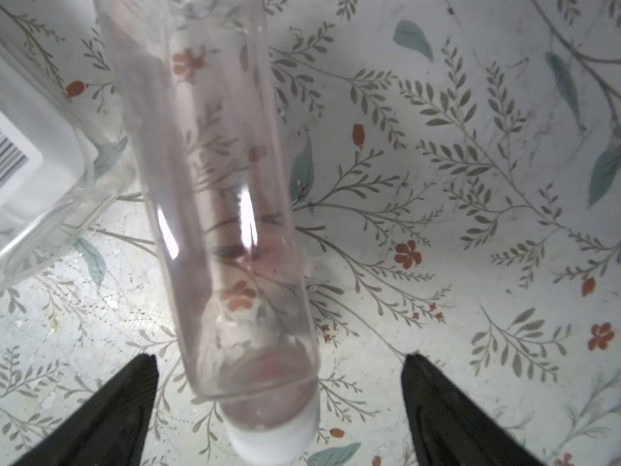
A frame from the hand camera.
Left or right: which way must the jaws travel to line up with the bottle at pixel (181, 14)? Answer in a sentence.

Pretty sure it's left.

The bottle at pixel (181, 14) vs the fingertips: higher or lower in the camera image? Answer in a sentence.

The bottle at pixel (181, 14) is higher in the camera image.

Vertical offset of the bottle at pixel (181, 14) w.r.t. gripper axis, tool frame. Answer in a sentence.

Jog 0.103 m up.

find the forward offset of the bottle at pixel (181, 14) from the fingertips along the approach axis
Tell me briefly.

About 0.085 m, forward only.

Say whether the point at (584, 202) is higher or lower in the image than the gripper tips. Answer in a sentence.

In the image, the point at (584, 202) appears higher than the gripper tips.

